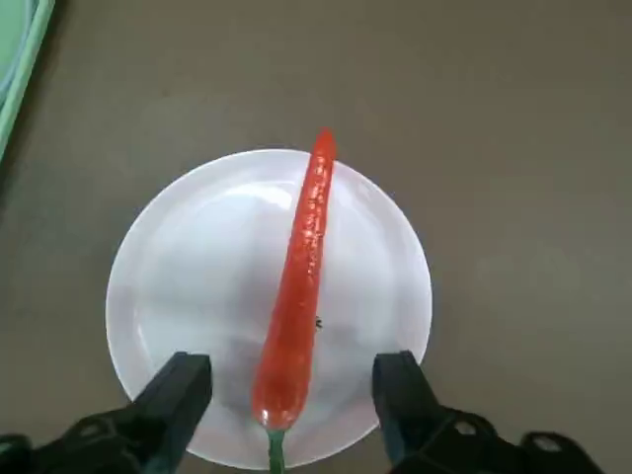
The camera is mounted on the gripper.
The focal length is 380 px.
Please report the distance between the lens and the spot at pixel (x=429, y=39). 24.4 cm
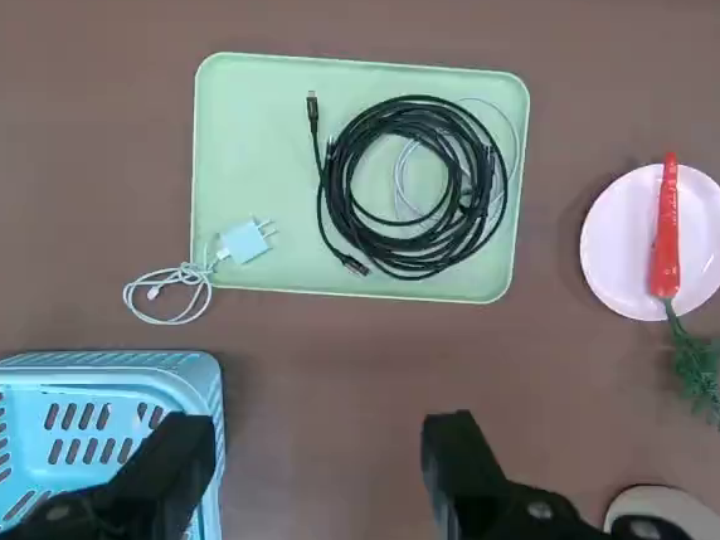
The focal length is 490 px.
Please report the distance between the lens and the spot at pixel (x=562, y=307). 59.1 cm
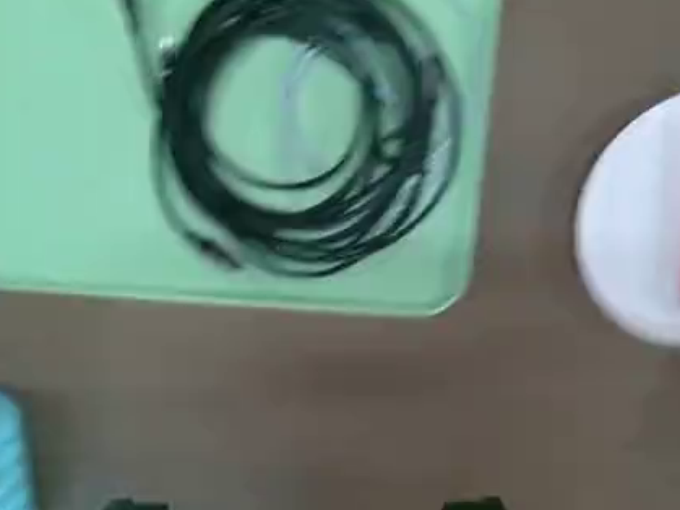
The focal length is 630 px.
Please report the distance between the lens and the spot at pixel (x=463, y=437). 48.9 cm
